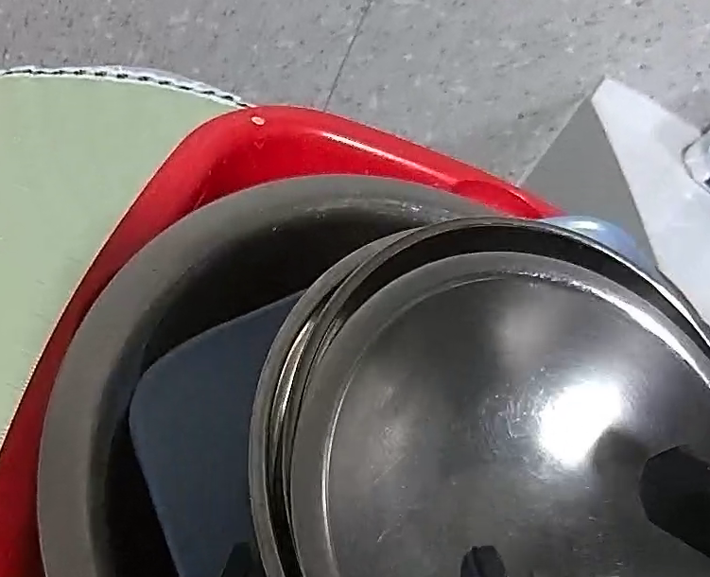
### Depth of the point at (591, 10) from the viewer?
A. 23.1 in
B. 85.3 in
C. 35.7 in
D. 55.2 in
A

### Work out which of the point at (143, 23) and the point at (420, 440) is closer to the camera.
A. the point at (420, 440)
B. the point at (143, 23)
A

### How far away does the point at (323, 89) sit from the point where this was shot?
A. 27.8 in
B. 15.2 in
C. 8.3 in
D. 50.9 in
A

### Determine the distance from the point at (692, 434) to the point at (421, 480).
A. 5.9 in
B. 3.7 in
B

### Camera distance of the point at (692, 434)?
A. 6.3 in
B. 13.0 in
A

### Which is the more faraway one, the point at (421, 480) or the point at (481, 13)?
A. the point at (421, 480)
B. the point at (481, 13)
B

